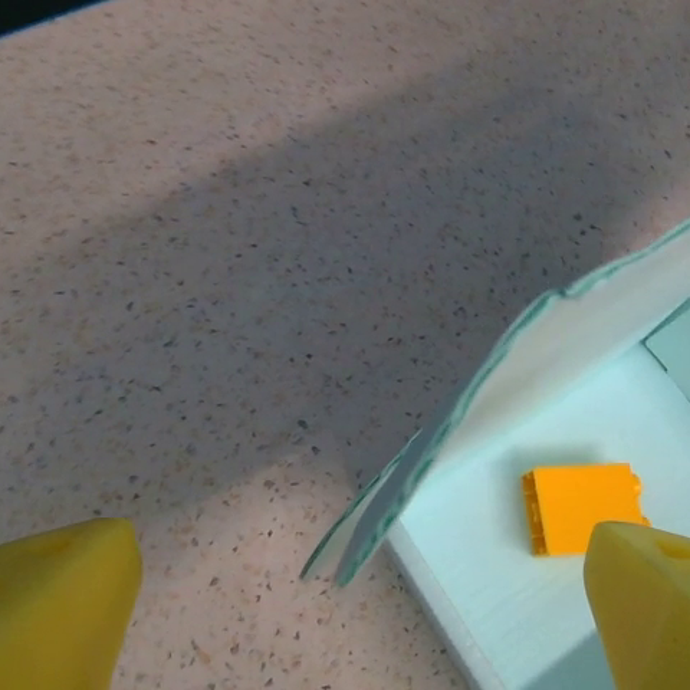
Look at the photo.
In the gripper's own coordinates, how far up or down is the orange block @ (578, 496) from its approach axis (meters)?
down by 0.071
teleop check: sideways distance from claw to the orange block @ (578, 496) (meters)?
right by 0.080
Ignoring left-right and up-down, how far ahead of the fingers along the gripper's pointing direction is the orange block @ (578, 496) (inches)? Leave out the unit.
3.6
